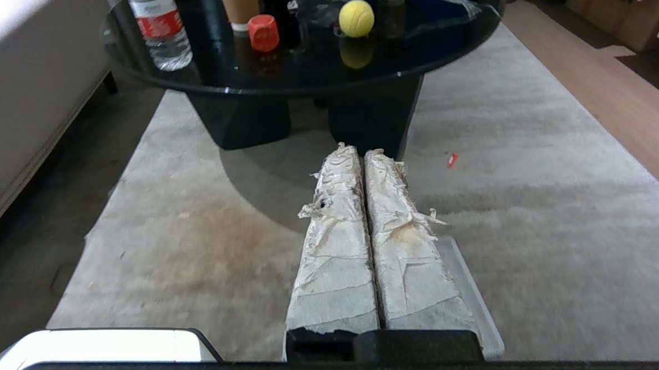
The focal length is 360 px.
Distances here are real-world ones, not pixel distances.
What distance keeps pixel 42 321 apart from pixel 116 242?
8.75 inches

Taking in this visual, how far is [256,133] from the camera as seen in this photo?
110.9cm

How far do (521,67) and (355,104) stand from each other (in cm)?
90.0

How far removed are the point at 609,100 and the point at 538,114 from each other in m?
0.29

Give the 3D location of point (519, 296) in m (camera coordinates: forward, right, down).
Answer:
(0.760, 0.408, 0.240)

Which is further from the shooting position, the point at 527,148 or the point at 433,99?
the point at 433,99

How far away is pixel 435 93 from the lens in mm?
1326

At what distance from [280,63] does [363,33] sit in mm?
172

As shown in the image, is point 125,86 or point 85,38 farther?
point 125,86

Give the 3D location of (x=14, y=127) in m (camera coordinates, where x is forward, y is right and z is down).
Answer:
(0.850, -0.766, -0.141)

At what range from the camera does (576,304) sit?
0.74 m

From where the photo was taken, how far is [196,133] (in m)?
1.22

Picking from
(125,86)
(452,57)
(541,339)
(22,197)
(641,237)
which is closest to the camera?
(452,57)

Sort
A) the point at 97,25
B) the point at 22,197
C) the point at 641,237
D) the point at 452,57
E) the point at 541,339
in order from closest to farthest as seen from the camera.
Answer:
1. the point at 452,57
2. the point at 541,339
3. the point at 641,237
4. the point at 22,197
5. the point at 97,25

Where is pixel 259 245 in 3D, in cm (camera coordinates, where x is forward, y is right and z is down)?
(88.5, -17.7, 15.1)

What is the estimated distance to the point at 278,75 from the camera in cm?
60.1

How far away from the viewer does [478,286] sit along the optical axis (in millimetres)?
778

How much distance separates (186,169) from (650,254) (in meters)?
1.24

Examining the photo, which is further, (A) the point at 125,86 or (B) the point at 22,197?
(A) the point at 125,86

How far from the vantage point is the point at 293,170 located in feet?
3.50

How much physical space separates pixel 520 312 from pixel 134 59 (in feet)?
3.04

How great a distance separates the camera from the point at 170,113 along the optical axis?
1320 mm

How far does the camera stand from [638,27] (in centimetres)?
143.7
